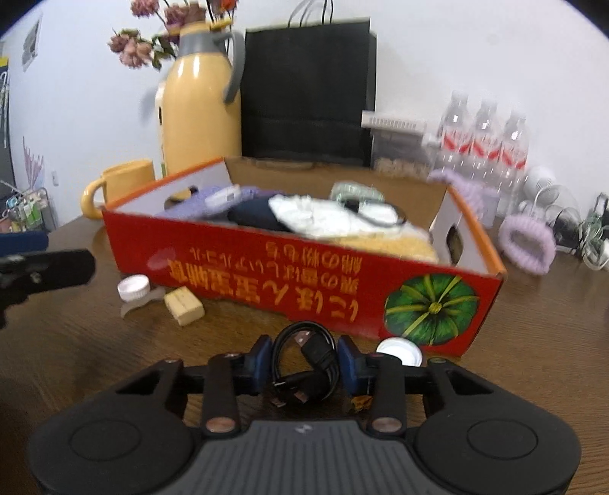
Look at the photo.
Seen from the camera, the spot at (146, 250) lies at a depth of 21.1 cm.
In camera coordinates, the spot at (305, 485) has a depth of 3.9 cm.
Between the spot at (370, 433) and the spot at (239, 381), the nearer to the camera turns out to be the spot at (370, 433).
A straight line from the spot at (239, 381) to the spot at (146, 250) would be 17.4 cm long.
Depth comparison of the spot at (193, 478) and the spot at (520, 279): the farther is the spot at (520, 279).
Seen from the camera, the spot at (317, 311) lies at a depth of 18.7 cm.
